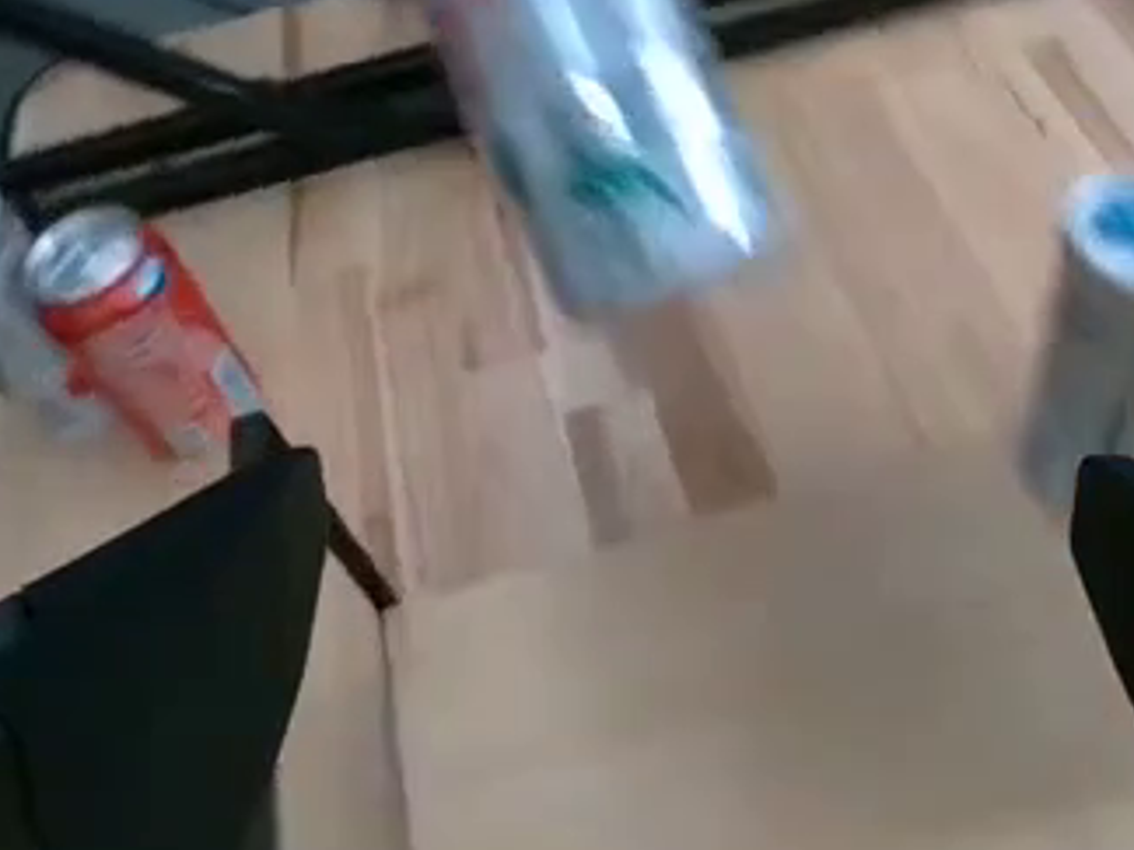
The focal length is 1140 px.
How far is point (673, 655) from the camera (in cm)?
42.0
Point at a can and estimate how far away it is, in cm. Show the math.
Position in the image: (127, 316)
Endpoints: (89, 377), (200, 292)
Apparent span = sqrt((200 - 89)^2 + (377 - 292)^2) = 140 px
Physical span: about 6.0 cm
Distance = focal length * physical span / apparent span = 1140 * 6.0 / 140 = 48.9 cm
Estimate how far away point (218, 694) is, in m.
0.08
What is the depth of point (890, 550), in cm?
43.3
